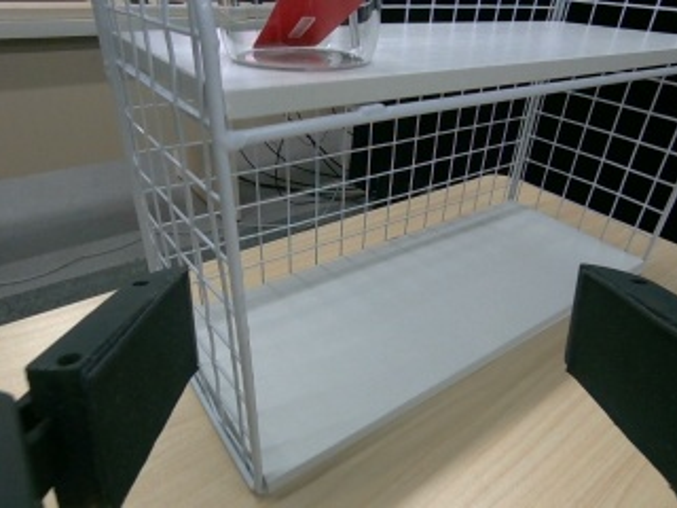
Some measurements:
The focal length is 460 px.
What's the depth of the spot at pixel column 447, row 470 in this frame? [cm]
25.2 centimetres

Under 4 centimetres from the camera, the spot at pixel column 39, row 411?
No

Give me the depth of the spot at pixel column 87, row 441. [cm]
6.3 centimetres

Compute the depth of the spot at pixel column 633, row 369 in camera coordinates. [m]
0.080 metres

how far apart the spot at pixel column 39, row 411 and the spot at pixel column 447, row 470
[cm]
23.7 centimetres

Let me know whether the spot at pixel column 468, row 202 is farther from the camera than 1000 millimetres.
No

